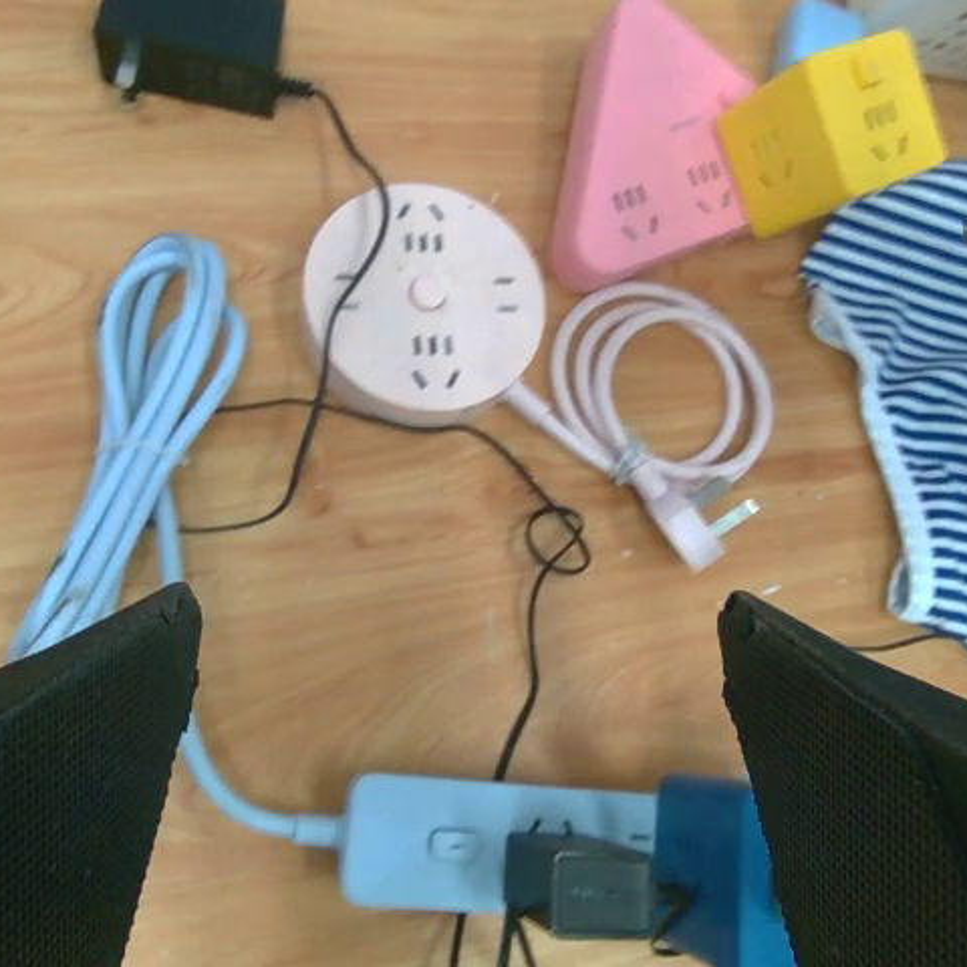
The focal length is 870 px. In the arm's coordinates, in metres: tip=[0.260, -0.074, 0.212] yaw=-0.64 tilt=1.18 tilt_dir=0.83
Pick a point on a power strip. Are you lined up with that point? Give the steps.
Power strip: at (428, 826)
Where the gripper would land if it went straight down: (338, 687)
Gap right in the picture ~ 0.031 m
Gap up in the picture ~ -0.049 m
Picture right, in the arm's axes = (cos(yaw), sin(yaw)) = (cos(-0.64), sin(-0.64)) = (0.802, -0.597)
Picture up, in the arm's axes = (-sin(yaw), cos(yaw)) = (0.597, 0.802)
Move = gap right * picture right + gap up * picture up = 0.031 * (0.802, -0.597) + (-0.049) * (0.597, 0.802) = (-0.004, -0.058) m
Goal = tip + move = (0.260, -0.074) + (-0.004, -0.058) = (0.256, -0.132) m
Length of the move = sqrt((-0.004)**2 + (-0.058)**2) = 0.058 m
Lined up (within 0.02 m)? 0.058 >= 0.02, so no
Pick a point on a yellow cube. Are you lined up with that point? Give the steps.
Yellow cube: at (831, 131)
Where the gripper would land if it went straight down: (338, 687)
Gap right in the picture ~ 0.173 m
Gap up in the picture ~ 0.213 m
Picture right, in the arm's axes = (cos(yaw), sin(yaw)) = (cos(-0.64), sin(-0.64)) = (0.802, -0.597)
Picture up, in the arm's axes = (-sin(yaw), cos(yaw)) = (0.597, 0.802)
Move = gap right * picture right + gap up * picture up = 0.173 * (0.802, -0.597) + 0.213 * (0.597, 0.802) = (0.266, 0.068) m
Goal = tip + move = (0.260, -0.074) + (0.266, 0.068) = (0.526, -0.006) m
Length of the move = sqrt(0.266**2 + 0.068**2) = 0.275 m
Lined up (within 0.02 m)? 0.275 >= 0.02, so no
